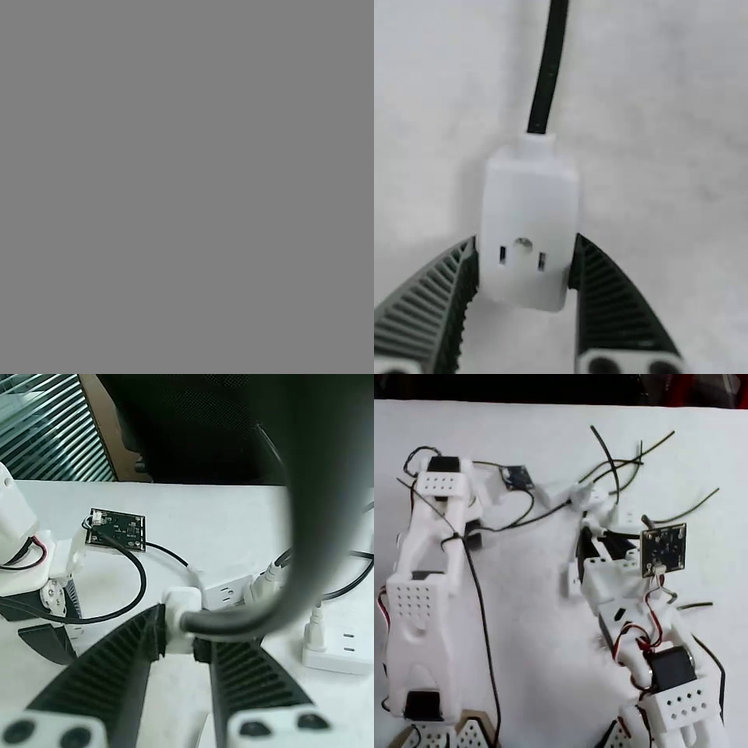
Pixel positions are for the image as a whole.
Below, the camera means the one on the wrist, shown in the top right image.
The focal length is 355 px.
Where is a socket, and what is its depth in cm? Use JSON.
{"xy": [524, 225], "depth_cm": 10.9}
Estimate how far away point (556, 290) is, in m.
0.11
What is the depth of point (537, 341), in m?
0.15
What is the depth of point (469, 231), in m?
0.13
